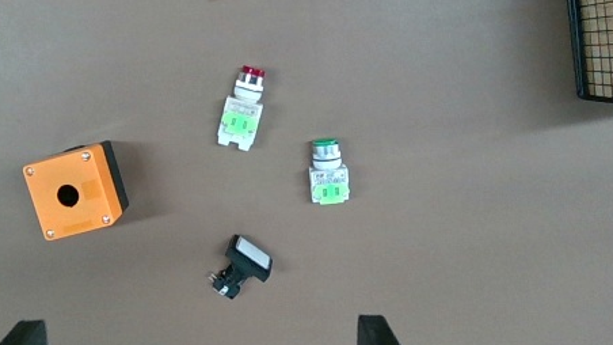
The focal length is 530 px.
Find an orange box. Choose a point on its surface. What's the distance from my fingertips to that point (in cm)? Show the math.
Where the fingertips would meet: pixel (205, 329), depth ≈ 16.4 cm
Orange box: pixel (76, 185), depth ≈ 50.1 cm
Ahead = object depth - fingertip depth = 50.1 - 16.4 = 33.7 cm
Right of the fingertips ≈ -14.5 cm
Down from the fingertips ≈ -1.0 cm
Distance = √(ahead² + right² + down²) = √(33.7² + (-14.5)² + (-1.0)²) = 36.7 cm
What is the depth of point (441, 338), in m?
0.573
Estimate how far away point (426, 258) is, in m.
0.562
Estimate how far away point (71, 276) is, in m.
0.582
